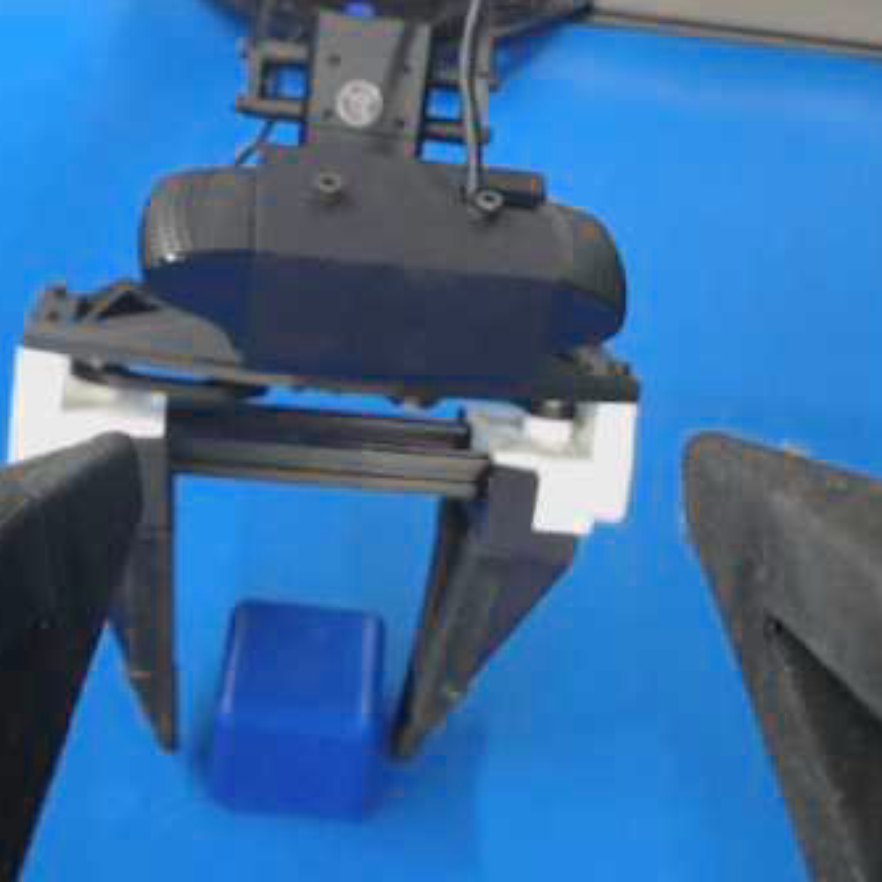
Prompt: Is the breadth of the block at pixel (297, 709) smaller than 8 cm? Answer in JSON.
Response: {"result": true}

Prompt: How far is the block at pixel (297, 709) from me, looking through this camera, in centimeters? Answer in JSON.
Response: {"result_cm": 42.0}

